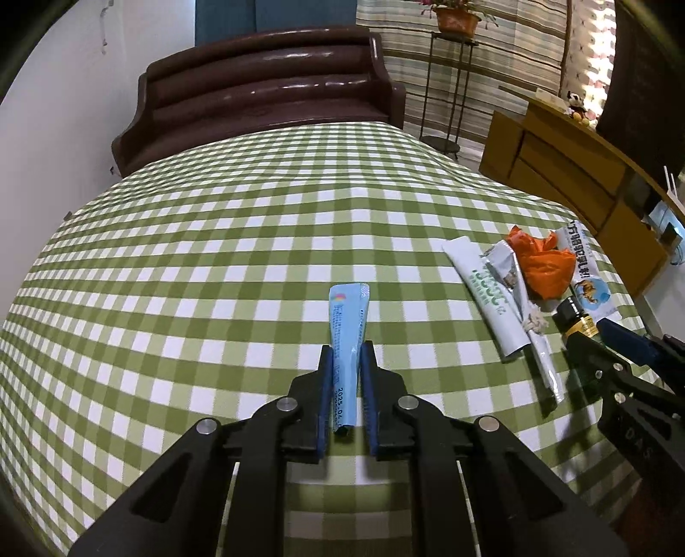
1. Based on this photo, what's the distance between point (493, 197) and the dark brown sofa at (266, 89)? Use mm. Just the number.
1794
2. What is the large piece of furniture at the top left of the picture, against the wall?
It is a dark brown sofa with a shiny surface.
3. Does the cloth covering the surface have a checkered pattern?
Yes, the cloth has a green and white checkered pattern.
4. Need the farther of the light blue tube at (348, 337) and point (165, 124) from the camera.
point (165, 124)
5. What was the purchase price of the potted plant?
The price of the potted plant cannot be determined from the photo.
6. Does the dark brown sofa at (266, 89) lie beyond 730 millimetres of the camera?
Yes
